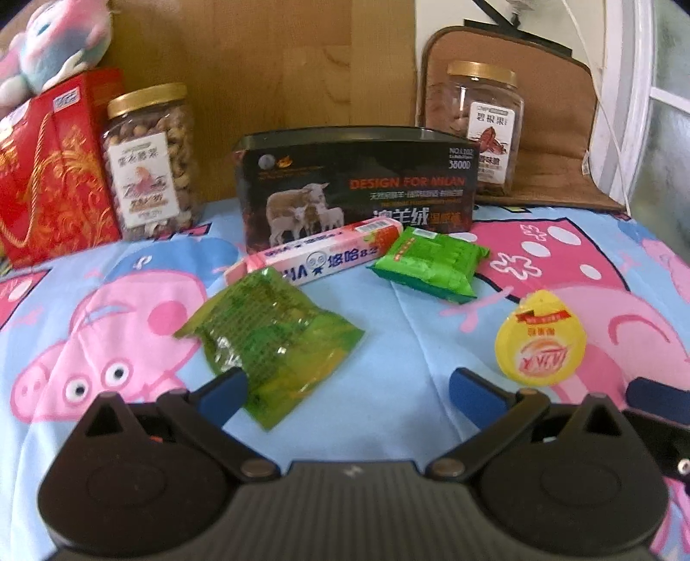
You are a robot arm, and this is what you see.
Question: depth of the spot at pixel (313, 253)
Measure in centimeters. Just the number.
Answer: 20.5

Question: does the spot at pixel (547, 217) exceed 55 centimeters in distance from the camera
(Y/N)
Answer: N

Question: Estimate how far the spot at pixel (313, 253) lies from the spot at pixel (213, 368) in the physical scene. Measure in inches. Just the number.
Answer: 3.8

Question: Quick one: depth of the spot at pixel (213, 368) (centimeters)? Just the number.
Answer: 15.1

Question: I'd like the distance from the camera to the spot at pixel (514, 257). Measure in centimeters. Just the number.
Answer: 24.3

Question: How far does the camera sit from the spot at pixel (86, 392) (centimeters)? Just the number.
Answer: 13.1

